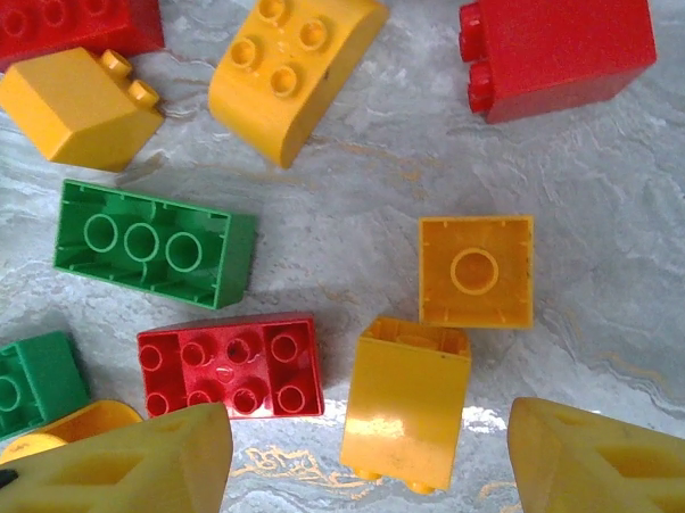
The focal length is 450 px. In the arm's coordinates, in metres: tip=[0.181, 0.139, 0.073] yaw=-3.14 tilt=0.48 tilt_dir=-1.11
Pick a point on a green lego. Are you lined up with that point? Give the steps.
Green lego: at (180, 251)
Going straight down, the gripper lands at: (393, 383)
Offset right in the picture ≈ -0.073 m
Offset up in the picture ≈ 0.037 m
Picture right, in the arm's axes = (cos(yaw), sin(yaw)) = (cos(-3.14), sin(-3.14)) = (-1.000, -0.002)
Picture up, in the arm's axes = (-sin(yaw), cos(yaw)) = (0.002, -1.000)
Move = offset right × picture right + offset up × picture up = -0.073 × (-1.000, -0.002) + 0.037 × (0.002, -1.000) = (0.073, -0.037) m
New position = tip + move = (0.181, 0.139) + (0.073, -0.037) = (0.254, 0.102) m
Length of the move = √(0.073² + (-0.037)²) = 0.082 m
Lined up (within 0.02 m)? 0.082 ≥ 0.02, so no
